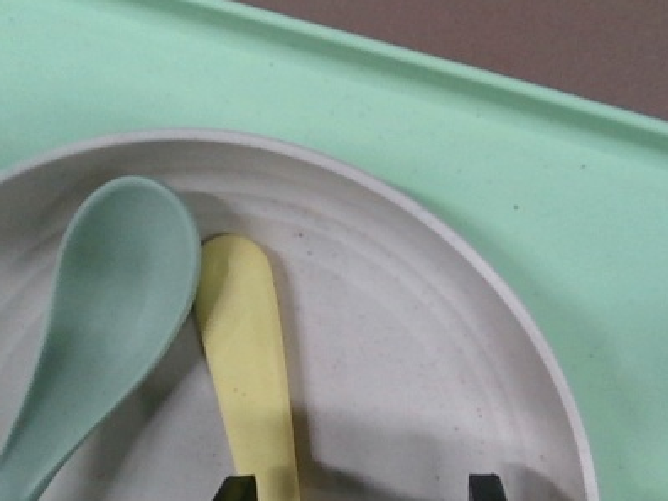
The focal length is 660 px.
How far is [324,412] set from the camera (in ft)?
0.58

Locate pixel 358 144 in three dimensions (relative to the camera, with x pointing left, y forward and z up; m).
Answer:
(-0.007, 0.178, 0.029)

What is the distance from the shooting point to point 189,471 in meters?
0.18

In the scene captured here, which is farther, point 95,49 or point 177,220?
point 95,49

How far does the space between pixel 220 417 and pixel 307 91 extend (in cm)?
9.3

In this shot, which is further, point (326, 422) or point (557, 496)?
point (326, 422)

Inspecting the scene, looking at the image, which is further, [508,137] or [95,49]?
[95,49]

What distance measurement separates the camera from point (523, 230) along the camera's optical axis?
17.0 cm

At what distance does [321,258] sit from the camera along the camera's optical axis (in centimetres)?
17.8

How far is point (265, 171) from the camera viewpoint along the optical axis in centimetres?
16.6

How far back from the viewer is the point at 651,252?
16.4 cm

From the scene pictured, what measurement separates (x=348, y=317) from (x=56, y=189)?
8.1cm

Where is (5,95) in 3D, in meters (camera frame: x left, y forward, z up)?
(0.093, 0.197, 0.044)

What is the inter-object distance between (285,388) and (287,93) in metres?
0.08

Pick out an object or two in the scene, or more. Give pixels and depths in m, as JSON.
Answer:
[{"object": "grey-green spoon", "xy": [88, 328], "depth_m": 0.170}, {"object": "pale-yellow fork", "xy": [253, 387], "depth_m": 0.175}, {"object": "plate", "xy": [420, 370], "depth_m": 0.173}]

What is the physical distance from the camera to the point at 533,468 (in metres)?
0.16

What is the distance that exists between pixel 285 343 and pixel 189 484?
4.9 centimetres

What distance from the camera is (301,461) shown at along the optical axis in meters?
0.18
